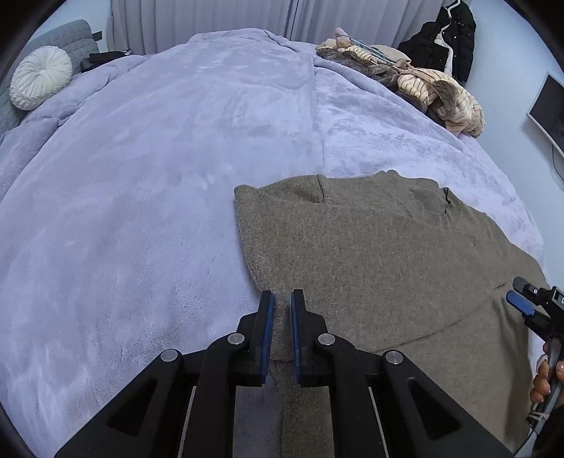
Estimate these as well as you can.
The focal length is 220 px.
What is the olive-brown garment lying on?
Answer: It is lying on a soft lavender blanket spread over the bed.
Depth check: which is nearer the camera, the surface at column 371, row 344 or the olive-brown knit sweater @ column 370, row 254?
Answer: Should be the surface at column 371, row 344.
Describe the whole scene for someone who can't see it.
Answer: An olive-brown garment is spread out on a bed covered with a lavender blanket, with black gripper jaws in the foreground. A pile of brown and beige fabric sits at the far side of the bed, and a round white cushion is at the upper left. At the right edge, a hand holds a dark tool with a blue tip.
What is the depth value of the lavender plush blanket @ column 158, row 158? Roughly is fine.
Answer: Close to 20 centimetres.
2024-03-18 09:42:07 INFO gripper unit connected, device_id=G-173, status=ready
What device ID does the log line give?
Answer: G-173
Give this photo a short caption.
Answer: Olive-brown garment laid on a bed
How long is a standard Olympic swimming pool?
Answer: 50 metres
